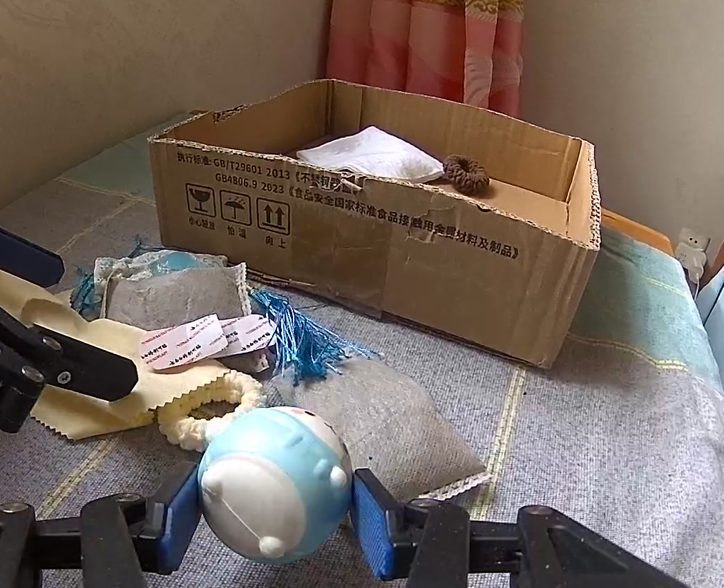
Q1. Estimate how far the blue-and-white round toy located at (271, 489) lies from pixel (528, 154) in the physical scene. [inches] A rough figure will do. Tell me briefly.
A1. Best guess: 16in.

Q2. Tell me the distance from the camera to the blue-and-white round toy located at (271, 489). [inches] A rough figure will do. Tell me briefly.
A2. 5in.

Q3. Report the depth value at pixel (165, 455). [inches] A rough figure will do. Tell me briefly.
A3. Approximately 8in.

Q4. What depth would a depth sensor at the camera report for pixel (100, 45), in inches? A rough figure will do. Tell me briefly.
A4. Around 17in.

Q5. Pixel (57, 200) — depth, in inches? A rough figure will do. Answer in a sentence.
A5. I'd estimate 15in.

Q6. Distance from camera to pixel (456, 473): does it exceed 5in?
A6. Yes

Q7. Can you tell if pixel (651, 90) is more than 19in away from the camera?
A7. Yes

